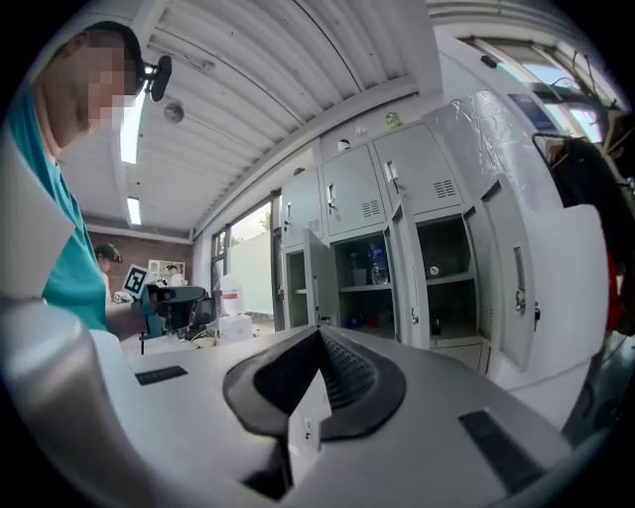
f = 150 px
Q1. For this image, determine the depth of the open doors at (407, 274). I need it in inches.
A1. 14.7 in.

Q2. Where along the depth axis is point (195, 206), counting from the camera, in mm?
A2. 2722 mm.

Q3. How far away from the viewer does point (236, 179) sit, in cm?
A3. 219.9 cm.

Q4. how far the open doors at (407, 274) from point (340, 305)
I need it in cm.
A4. 37.7 cm.

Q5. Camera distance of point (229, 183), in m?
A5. 2.257 m.

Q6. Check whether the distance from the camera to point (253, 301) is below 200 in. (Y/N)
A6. Y.

